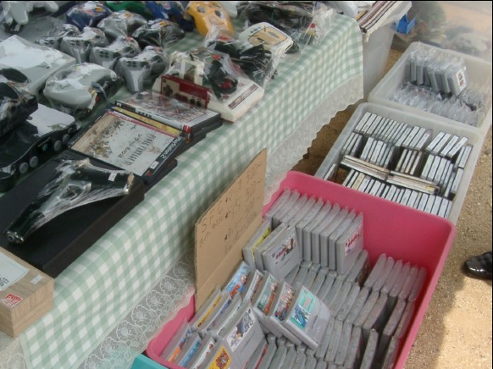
How much distance separates the camera from the pink plastic bin near (379, 238)?
I'd estimate 1.92 meters.
Checking: how far is the video game controller near (81, 89) from my camera right now?
Its depth is about 1.50 meters.
Work out how far point (469, 231) is from the camera's viewpoint.
The depth is 2.24 meters.
